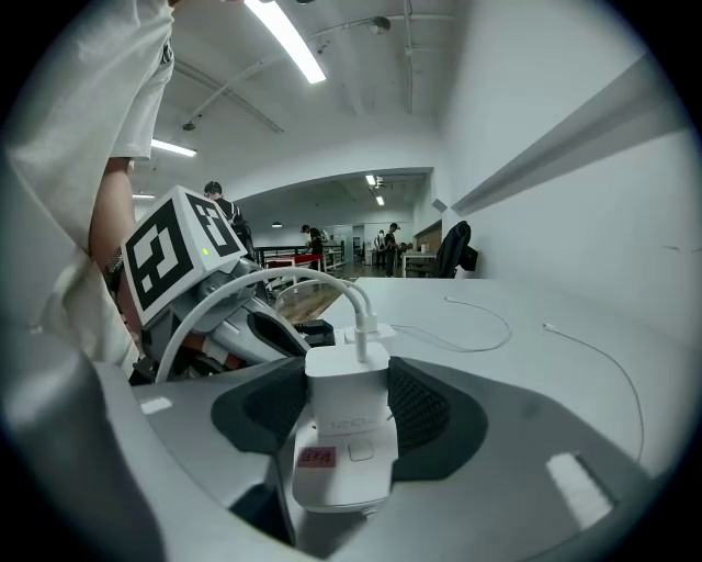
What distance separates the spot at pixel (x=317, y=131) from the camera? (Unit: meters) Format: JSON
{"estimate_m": 2.498}
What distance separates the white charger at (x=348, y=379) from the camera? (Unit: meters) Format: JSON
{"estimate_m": 0.086}
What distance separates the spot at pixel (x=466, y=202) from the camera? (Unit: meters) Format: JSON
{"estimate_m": 1.742}
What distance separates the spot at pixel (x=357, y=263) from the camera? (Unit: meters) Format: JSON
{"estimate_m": 5.283}
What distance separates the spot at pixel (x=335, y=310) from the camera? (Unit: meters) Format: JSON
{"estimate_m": 0.455}
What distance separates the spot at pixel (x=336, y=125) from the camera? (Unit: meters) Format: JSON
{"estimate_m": 2.391}
